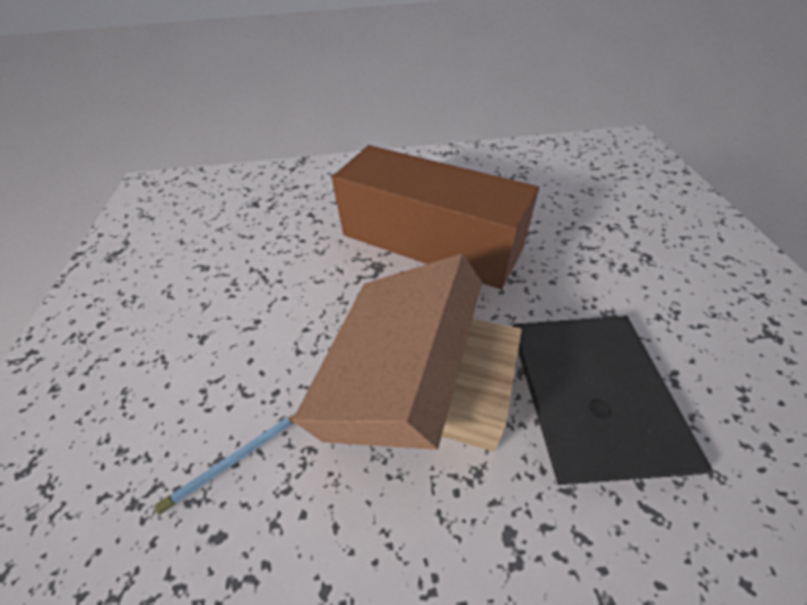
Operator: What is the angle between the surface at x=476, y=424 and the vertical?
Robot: 1°
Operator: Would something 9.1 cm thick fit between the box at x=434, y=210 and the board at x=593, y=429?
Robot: no
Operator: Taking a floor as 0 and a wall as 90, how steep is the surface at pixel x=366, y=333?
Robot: 34°
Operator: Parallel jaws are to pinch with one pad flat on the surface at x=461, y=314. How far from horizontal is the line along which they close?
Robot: 34°
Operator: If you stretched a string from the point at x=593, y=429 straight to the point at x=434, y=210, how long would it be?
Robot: 21.4 cm
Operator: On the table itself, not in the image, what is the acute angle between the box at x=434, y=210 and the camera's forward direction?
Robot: 59°
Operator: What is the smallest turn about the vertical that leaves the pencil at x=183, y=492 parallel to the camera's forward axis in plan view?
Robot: 55°
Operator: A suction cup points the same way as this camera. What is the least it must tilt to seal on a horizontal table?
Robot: 40°
